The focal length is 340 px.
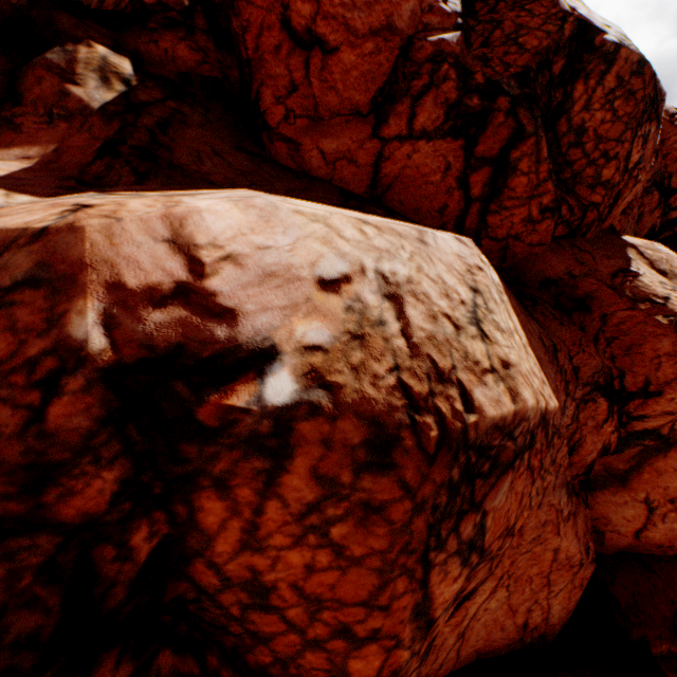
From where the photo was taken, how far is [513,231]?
39.2ft

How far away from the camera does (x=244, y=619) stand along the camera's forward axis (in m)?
4.46

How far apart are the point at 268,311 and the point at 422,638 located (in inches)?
197

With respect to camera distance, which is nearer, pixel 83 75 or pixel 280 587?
pixel 280 587

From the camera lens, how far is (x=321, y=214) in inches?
215

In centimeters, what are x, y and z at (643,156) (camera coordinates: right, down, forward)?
(1167, -698, 1295)

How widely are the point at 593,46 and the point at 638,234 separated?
45.8 feet

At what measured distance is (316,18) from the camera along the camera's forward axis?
9562 mm

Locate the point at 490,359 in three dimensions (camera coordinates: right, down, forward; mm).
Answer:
(2347, 319, 5234)

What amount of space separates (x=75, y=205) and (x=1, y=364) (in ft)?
8.47

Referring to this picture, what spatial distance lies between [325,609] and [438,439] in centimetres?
259

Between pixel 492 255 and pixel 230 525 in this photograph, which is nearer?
pixel 230 525

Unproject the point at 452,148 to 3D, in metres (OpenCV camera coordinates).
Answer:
(3.56, -5.95, 10.61)

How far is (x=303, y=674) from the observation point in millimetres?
4574

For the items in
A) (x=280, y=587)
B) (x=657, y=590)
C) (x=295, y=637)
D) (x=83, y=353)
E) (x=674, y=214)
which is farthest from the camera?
(x=674, y=214)

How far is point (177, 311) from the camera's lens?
369 cm

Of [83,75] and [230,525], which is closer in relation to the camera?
[230,525]

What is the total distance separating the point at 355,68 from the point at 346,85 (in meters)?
0.49

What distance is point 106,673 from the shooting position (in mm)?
3682

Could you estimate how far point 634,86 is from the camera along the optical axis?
11.2 m

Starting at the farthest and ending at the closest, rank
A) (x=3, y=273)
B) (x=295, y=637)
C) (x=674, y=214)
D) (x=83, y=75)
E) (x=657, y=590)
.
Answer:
(x=674, y=214), (x=657, y=590), (x=83, y=75), (x=295, y=637), (x=3, y=273)

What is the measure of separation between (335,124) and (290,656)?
12.5 m

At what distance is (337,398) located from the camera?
3664 millimetres
